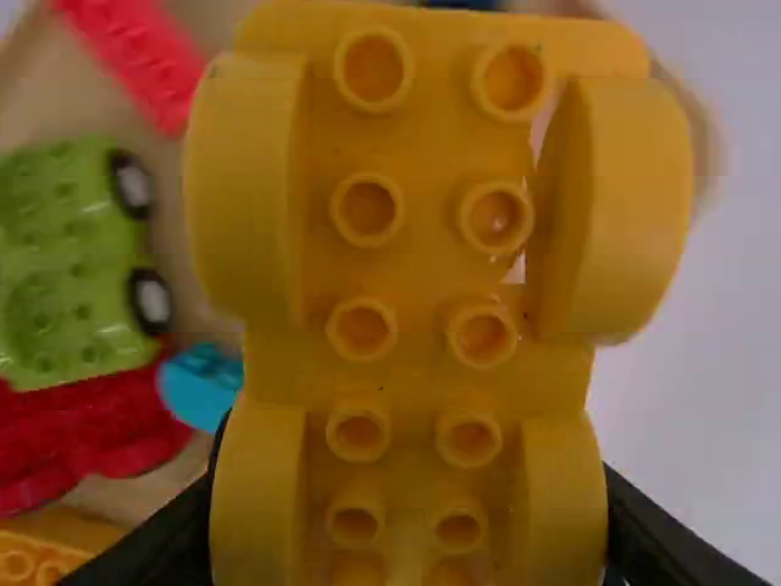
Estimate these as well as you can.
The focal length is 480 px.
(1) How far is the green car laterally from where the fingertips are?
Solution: That's 0.115 metres left.
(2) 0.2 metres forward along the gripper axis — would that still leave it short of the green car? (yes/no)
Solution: no
